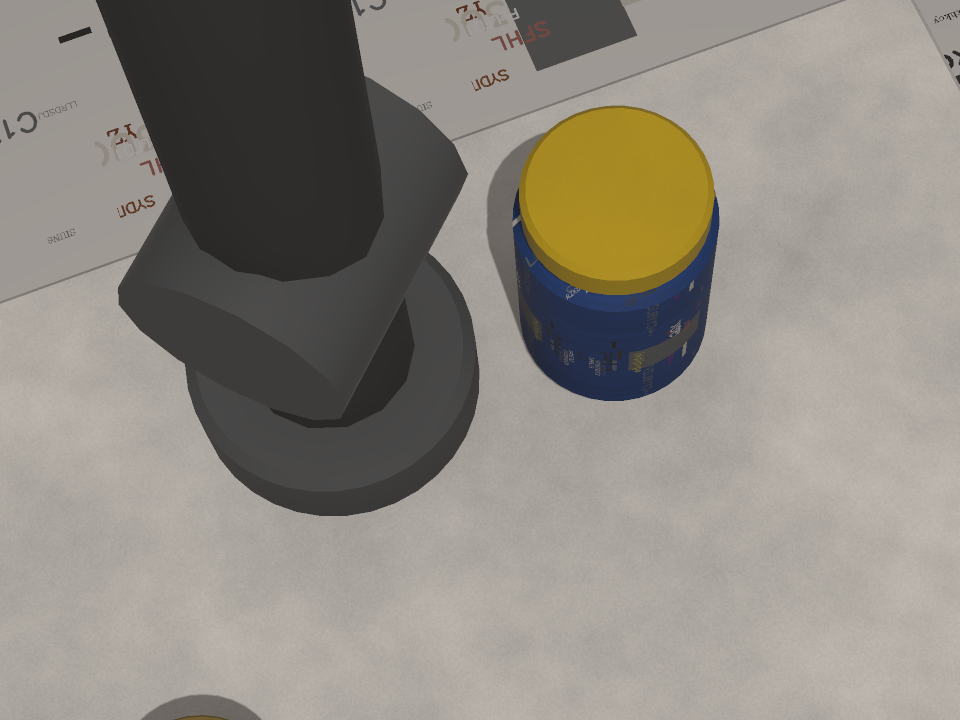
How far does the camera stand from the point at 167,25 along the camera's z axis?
45.1 centimetres

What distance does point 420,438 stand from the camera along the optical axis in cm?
68.7

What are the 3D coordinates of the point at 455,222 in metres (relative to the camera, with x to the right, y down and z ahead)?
(-0.009, -0.050, 0.754)

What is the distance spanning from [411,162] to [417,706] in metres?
0.194

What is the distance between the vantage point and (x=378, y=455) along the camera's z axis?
0.685m

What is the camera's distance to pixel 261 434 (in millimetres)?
690

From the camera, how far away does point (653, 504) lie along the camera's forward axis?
0.711 m

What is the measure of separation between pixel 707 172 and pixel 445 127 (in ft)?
3.028

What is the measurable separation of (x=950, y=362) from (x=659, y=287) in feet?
0.449

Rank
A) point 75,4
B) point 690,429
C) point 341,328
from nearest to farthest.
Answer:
point 341,328
point 690,429
point 75,4

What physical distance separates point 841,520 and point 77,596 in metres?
0.261

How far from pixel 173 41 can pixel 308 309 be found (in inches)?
5.30

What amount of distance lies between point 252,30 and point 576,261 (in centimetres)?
19.7

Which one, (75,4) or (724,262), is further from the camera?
(75,4)

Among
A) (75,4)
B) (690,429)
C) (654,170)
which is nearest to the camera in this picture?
(654,170)

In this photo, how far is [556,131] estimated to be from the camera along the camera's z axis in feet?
2.127

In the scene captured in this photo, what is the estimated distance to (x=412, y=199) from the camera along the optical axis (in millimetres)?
601

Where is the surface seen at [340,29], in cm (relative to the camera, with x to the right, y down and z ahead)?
(-3.3, -7.8, 49.0)

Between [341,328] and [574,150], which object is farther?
[574,150]

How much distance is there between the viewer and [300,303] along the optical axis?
57.8 centimetres

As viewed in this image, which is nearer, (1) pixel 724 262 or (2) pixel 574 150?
(2) pixel 574 150

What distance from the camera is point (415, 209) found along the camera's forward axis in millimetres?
602

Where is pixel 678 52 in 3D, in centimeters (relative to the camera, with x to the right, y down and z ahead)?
(15.0, -23.2, 156.6)
